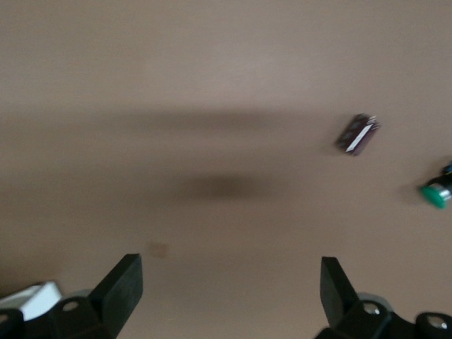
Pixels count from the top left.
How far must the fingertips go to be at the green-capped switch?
373 millimeters.
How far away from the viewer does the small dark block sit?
393 millimeters.
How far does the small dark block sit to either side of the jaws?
Right by 145 millimeters.
